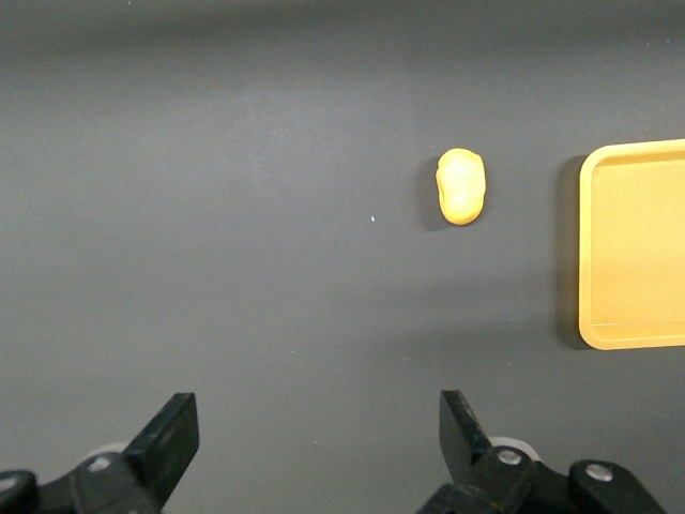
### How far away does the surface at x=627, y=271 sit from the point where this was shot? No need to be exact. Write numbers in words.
five hundred forty-eight millimetres

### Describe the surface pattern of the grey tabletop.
It is mostly plain and smooth, with a few tiny pale specks.

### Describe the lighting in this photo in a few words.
Soft and slightly dim, with soft shadows

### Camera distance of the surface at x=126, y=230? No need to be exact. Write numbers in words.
five hundred seventy-six millimetres

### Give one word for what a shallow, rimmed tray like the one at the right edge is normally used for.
Holding

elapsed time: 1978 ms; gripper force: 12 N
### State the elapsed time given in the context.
The elapsed time is 1978 ms.

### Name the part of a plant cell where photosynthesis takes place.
The chloroplast

